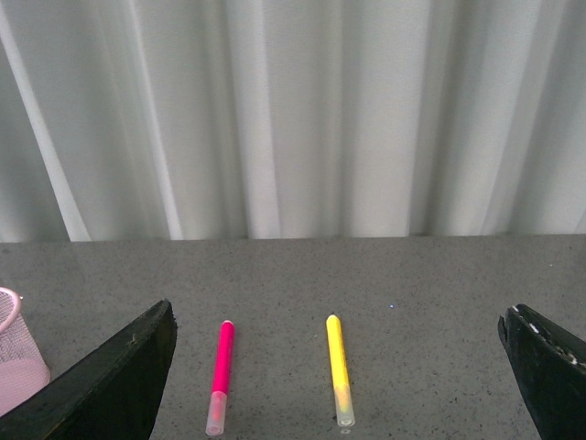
camera depth of the surface at 37,105 (metres) = 0.597
pink pen (x, y) = 222,367
